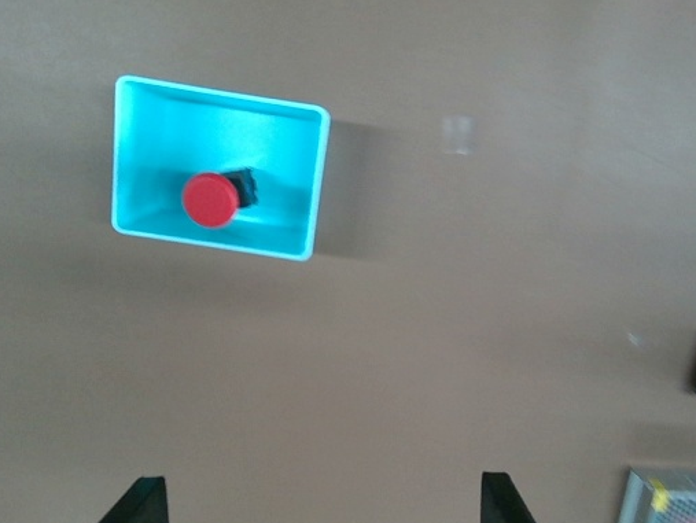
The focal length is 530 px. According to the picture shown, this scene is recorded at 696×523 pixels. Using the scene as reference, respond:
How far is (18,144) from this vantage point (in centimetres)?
45.1

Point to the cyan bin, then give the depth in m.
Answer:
(290,169), 0.453 m

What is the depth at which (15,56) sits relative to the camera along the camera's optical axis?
0.435 metres

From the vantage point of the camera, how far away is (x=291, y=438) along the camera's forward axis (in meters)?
0.512

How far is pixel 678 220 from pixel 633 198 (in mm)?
46

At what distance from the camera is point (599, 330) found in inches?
18.81

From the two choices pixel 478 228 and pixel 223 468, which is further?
pixel 223 468

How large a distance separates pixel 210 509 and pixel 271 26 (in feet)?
1.505

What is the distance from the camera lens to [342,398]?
50.0 cm

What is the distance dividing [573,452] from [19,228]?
554 mm

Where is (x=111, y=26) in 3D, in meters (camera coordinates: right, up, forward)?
(-0.185, 0.184, 0.428)

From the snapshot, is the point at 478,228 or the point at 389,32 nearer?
the point at 389,32

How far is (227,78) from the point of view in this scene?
1.425 feet

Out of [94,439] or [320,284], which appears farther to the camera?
[94,439]

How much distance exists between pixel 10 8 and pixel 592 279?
52.6cm

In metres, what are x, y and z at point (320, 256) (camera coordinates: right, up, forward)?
(-0.024, 0.004, 0.467)

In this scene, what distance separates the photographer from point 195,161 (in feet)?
1.487

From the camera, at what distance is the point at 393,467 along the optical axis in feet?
1.697
